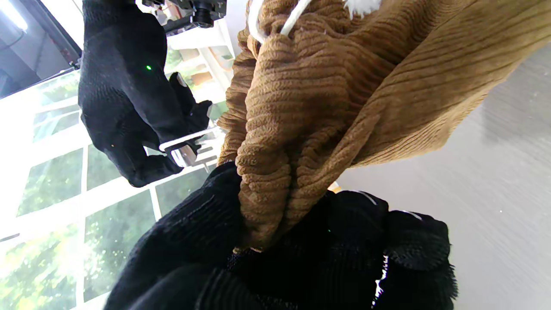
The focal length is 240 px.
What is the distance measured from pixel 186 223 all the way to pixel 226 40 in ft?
3.169

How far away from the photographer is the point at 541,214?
19.6 cm

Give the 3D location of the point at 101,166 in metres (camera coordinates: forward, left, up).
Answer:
(0.612, 0.438, -0.005)

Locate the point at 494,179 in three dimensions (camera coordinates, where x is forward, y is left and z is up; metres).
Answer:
(0.222, -0.215, -0.014)

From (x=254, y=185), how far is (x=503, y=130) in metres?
0.235

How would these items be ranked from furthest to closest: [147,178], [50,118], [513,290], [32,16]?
[32,16] → [50,118] → [513,290] → [147,178]

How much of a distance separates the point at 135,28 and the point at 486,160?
316mm

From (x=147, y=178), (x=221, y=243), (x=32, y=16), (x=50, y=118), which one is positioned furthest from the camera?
(x=32, y=16)

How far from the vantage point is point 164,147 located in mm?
162

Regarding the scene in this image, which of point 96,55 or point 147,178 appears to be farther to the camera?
point 147,178

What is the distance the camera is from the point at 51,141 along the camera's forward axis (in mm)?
693

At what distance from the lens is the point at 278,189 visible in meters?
0.089

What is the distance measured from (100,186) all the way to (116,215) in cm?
10.6

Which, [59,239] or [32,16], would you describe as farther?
[32,16]

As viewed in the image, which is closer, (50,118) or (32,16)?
(50,118)

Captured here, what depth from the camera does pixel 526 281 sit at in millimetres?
233

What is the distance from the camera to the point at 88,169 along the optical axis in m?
0.609

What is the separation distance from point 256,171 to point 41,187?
2.494 ft

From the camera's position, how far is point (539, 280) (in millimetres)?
221

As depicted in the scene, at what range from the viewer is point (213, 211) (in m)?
0.086

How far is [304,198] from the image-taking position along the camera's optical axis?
3.56 inches

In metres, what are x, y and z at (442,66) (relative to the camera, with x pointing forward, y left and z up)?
(0.087, -0.065, 0.037)

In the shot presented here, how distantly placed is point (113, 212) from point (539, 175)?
673mm
